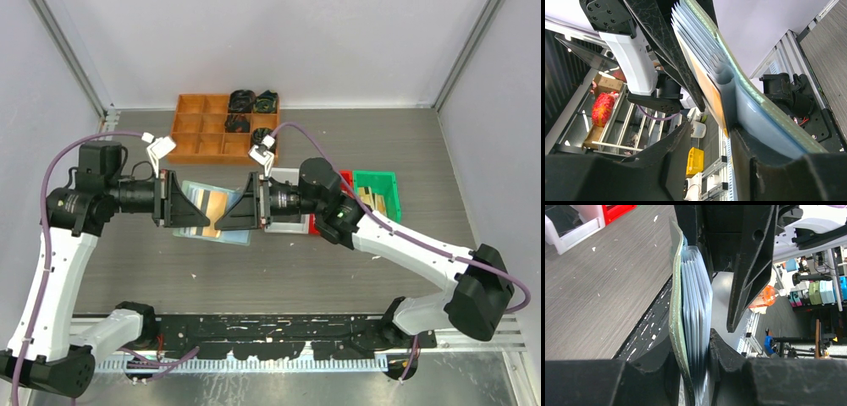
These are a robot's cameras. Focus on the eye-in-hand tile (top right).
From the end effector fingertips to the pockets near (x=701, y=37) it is 2.8 inches.
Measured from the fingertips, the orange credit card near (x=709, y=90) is 1.5 inches away.
